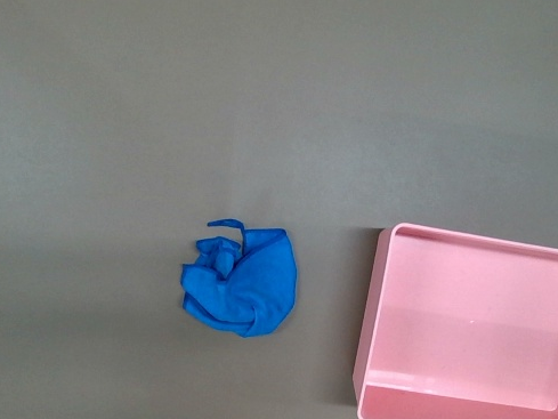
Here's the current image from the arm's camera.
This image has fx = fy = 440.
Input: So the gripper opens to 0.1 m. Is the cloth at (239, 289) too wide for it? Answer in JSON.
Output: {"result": true}
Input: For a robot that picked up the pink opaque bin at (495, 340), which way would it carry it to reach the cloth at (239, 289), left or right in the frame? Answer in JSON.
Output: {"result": "left"}
